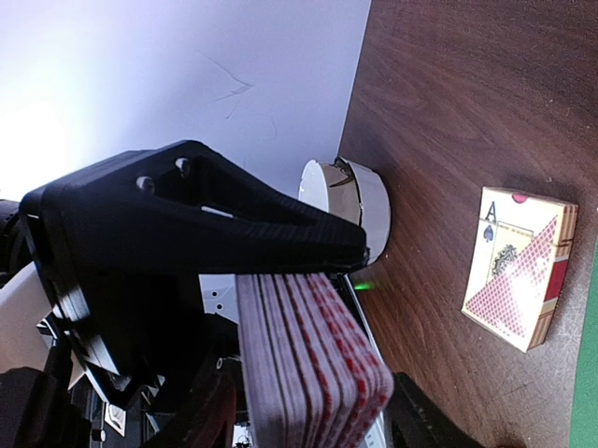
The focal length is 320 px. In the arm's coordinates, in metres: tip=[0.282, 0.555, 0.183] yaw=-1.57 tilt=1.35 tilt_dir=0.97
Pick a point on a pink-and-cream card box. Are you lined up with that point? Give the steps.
Pink-and-cream card box: pixel (526, 231)
Where the gripper would land if lowered straight down: (573, 322)
Gap right in the picture ≈ -0.018 m
Gap up in the picture ≈ 0.057 m
Picture right, in the arm's axes = (cos(yaw), sin(yaw)) = (cos(-1.57), sin(-1.57)) = (0.001, -1.000)
Picture up, in the arm's axes = (-sin(yaw), cos(yaw)) = (1.000, 0.001)
Move = gap right * picture right + gap up * picture up = -0.018 * (0.001, -1.000) + 0.057 * (1.000, 0.001) = (0.057, 0.018) m
New position = tip + move = (0.282, 0.555) + (0.057, 0.018) = (0.339, 0.573) m
Length of the move = sqrt(0.057^2 + 0.018^2) = 0.060 m
Lined up (within 0.02 m)? 0.060 >= 0.02, so no
